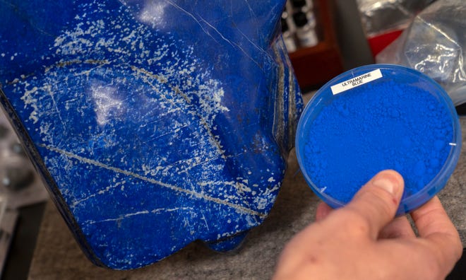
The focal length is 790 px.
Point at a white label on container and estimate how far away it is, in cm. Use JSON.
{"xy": [356, 81], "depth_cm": 45.1}
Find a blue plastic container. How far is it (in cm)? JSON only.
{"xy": [378, 133], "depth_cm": 43.1}
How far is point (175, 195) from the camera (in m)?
0.462
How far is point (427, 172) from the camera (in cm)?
41.6
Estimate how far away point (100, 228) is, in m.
0.461
